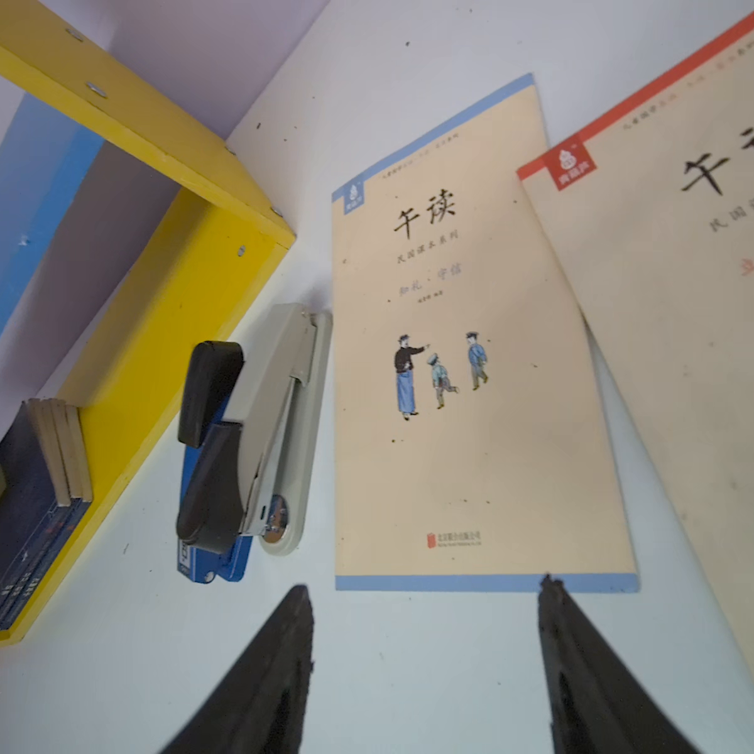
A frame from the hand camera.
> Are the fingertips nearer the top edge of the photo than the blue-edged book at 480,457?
no
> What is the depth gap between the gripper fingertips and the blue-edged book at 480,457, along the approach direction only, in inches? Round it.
4 inches
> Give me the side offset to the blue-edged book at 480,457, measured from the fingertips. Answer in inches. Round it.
1 inch right
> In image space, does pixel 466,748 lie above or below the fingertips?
below
